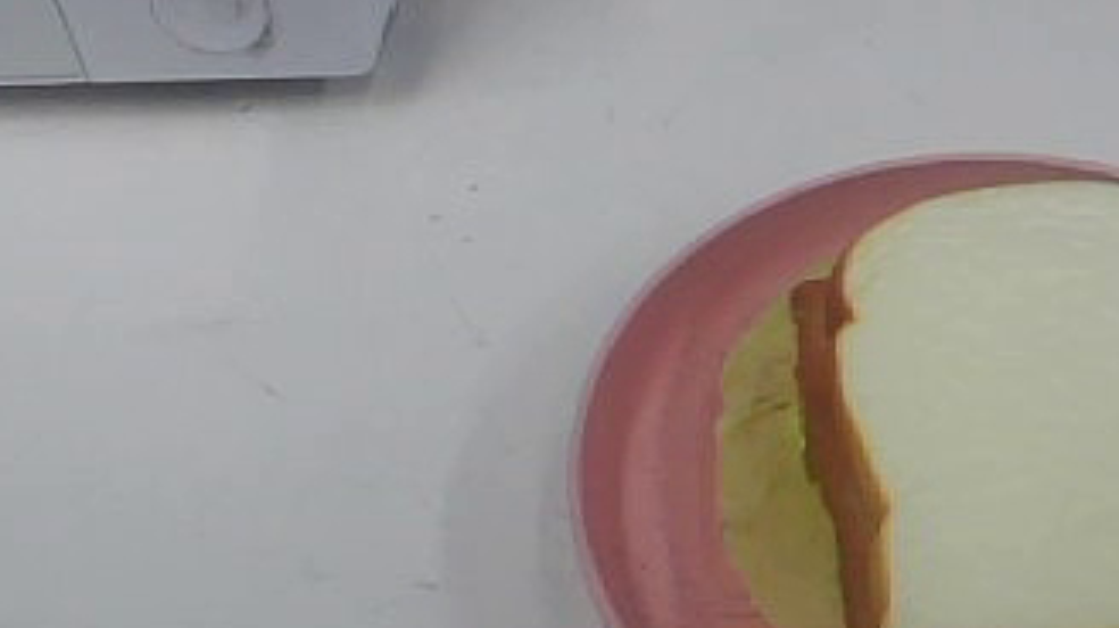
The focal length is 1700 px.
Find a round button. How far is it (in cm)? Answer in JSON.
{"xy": [209, 5], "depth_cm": 51.0}
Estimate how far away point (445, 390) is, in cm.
46.5
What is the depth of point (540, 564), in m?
0.426
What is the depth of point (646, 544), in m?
0.419
